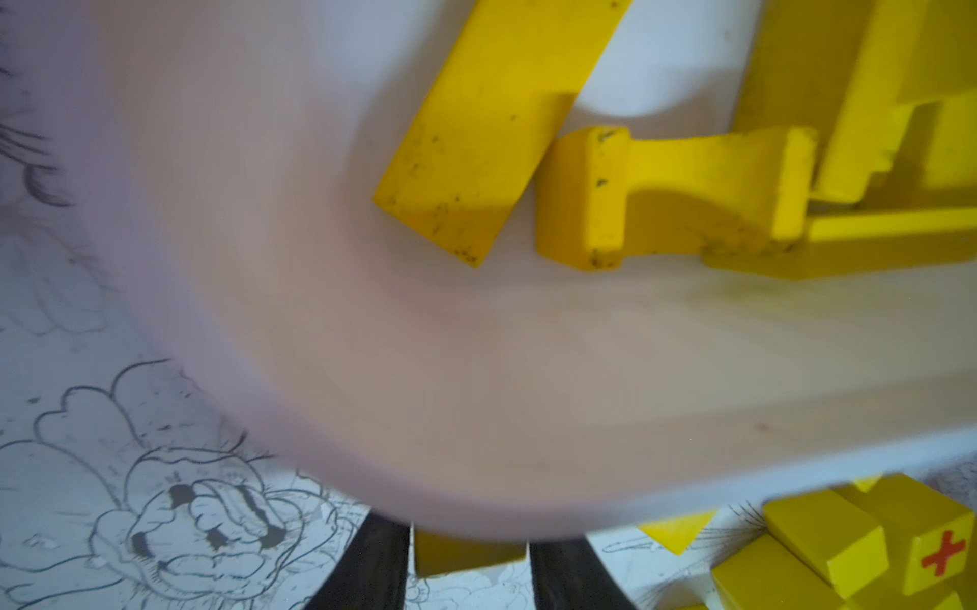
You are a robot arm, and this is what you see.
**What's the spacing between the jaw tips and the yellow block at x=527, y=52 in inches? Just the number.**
4.1

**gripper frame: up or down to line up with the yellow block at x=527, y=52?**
up

